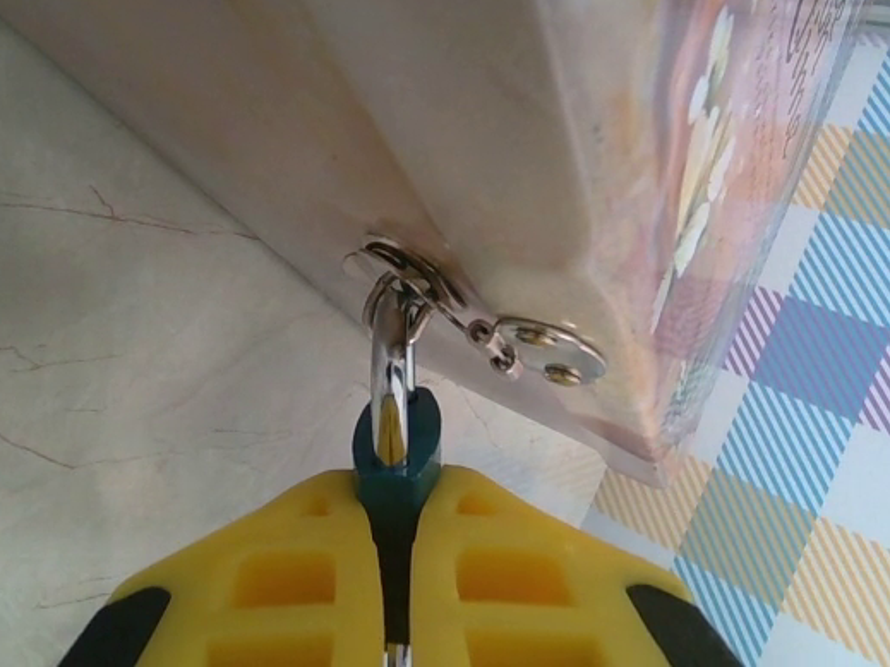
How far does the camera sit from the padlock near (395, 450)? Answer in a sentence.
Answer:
Measured from the camera, the padlock near (395, 450) is 81 millimeters away.
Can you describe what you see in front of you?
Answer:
My yellow gripper fingers are around a small dark green padlock whose shiny shackle is at the metal latch of a pale box with a floral picture on it.
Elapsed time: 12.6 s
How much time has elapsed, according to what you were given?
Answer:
12.6 seconds
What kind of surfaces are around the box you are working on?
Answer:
There is a pale, marble-patterned surface on one side and a colourful checked cloth pattern on the other.
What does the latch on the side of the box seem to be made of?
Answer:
Shiny metal
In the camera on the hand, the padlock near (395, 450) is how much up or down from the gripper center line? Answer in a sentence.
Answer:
For the arm to point straight at the padlock near (395, 450), its up/down shift in the gripper's own frame is 16 millimeters up.
